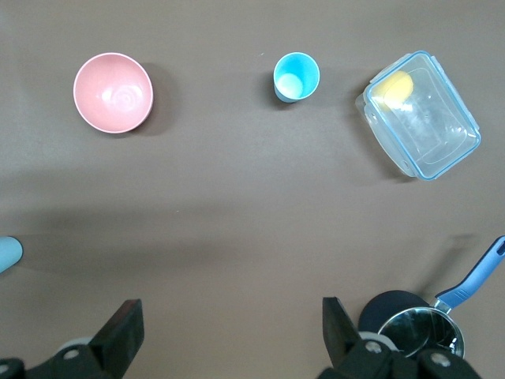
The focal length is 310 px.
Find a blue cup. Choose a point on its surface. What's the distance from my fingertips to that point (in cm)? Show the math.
Where the fingertips would meet: pixel (234, 301), depth: about 16.4 cm
Blue cup: pixel (297, 70), depth: about 55.4 cm
Ahead = object depth - fingertip depth = 55.4 - 16.4 = 39.0 cm
Right of the fingertips: about 8.8 cm
Down from the fingertips: about -27.8 cm
Total distance = sqrt(ahead^2 + right^2 + down^2) = sqrt(39.0^2 + 8.8^2 + (-27.8)^2) = 48.7 cm
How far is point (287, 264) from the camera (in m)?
0.61
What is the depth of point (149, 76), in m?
0.57
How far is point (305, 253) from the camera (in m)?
0.61
